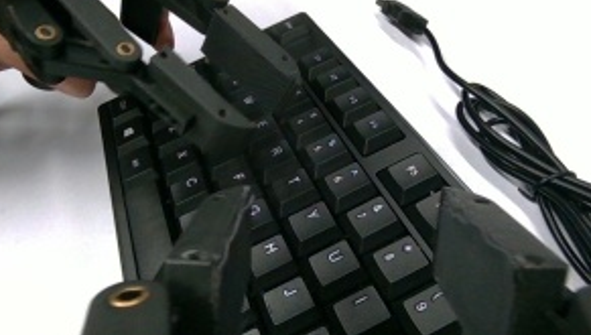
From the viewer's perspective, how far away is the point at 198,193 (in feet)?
0.60

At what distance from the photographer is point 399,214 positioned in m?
0.16

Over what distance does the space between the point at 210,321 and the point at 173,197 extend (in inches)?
4.80

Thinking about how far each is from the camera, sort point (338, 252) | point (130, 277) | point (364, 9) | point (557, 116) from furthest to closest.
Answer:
point (364, 9), point (557, 116), point (130, 277), point (338, 252)

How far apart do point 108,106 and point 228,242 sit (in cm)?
19.8

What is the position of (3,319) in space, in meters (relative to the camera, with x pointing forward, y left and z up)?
(0.184, 0.124, -0.065)

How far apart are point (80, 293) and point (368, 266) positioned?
123mm

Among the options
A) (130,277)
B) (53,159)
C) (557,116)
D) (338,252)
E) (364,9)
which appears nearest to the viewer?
(338,252)

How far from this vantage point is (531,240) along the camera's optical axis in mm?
72

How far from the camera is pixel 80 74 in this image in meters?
0.14

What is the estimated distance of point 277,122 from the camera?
0.660 ft

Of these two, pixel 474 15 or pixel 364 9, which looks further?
pixel 364 9

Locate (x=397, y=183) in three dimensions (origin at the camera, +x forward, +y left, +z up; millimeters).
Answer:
(160, -37, -6)

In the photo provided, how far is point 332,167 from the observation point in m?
0.18

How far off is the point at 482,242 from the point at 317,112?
0.13m

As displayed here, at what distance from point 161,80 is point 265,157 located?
2.15 inches

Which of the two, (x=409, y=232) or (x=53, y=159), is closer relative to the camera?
(x=409, y=232)

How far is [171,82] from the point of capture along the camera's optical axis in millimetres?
147

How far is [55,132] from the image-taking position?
10.36 inches

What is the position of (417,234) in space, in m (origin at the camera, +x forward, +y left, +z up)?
(0.149, -0.042, -0.023)

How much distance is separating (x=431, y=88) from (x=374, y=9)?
8.5cm

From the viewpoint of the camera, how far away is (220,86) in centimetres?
22.7

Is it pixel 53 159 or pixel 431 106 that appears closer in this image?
pixel 431 106
